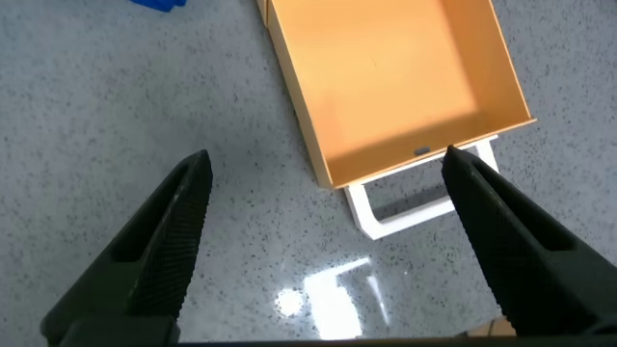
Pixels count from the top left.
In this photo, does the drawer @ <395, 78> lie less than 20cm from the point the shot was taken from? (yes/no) no
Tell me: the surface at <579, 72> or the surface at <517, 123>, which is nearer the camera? surface at <517, 123>
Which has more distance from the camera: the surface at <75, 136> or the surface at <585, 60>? surface at <585, 60>
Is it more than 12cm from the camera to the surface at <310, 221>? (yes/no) yes
